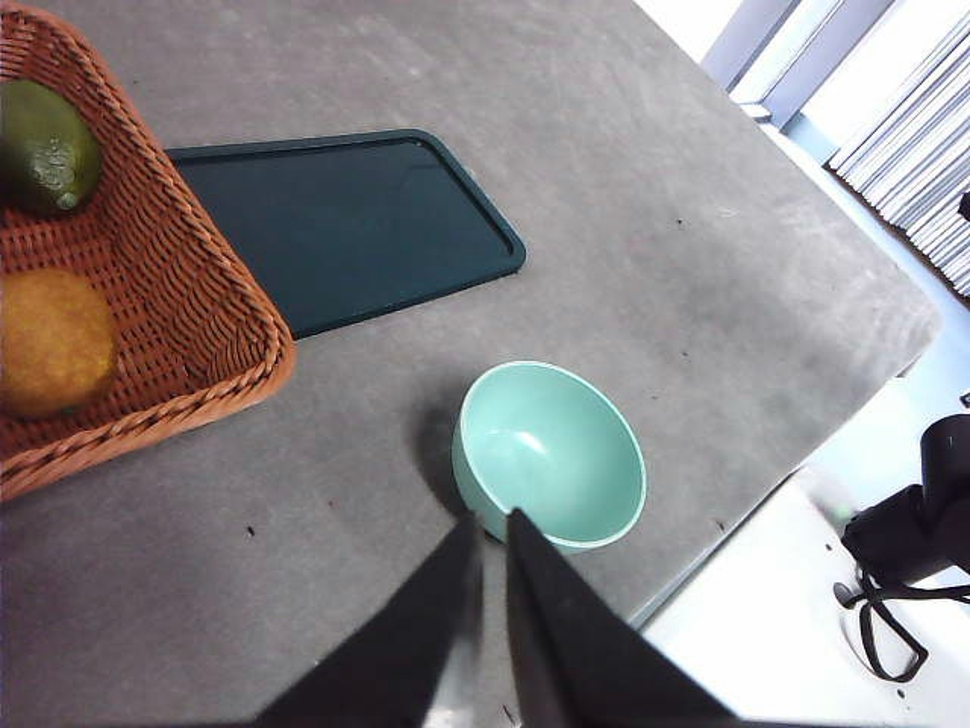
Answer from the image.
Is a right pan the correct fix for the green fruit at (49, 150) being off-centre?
no
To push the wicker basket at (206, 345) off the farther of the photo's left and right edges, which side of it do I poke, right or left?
left
